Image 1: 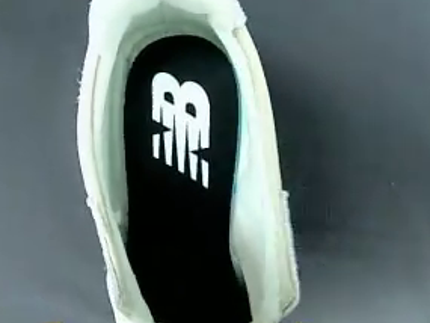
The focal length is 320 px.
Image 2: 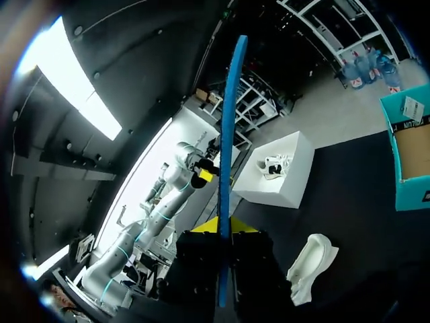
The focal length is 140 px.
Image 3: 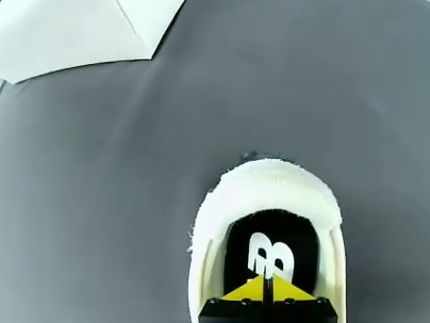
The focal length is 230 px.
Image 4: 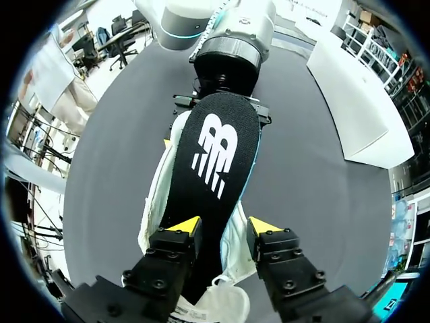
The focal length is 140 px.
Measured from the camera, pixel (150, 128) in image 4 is 25 centimetres away.
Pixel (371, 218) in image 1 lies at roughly 22 centimetres from the camera.
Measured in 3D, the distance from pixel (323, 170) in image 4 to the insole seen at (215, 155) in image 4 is 23 centimetres.
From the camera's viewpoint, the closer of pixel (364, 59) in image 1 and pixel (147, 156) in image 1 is pixel (147, 156) in image 1.
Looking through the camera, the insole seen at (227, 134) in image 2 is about 8 centimetres away.
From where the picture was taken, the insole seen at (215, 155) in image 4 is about 10 centimetres away.
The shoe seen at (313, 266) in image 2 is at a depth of 25 centimetres.
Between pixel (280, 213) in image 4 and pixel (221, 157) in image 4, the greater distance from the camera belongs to pixel (280, 213) in image 4.
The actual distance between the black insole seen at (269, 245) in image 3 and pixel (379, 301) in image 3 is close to 14 centimetres.
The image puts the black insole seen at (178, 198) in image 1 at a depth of 17 centimetres.
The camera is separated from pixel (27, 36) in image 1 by 18 centimetres.
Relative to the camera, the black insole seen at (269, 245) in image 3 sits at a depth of 12 centimetres.
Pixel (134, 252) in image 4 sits 17 centimetres from the camera.
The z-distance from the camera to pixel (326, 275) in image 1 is 22 centimetres.
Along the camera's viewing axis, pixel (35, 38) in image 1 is 18 centimetres out.
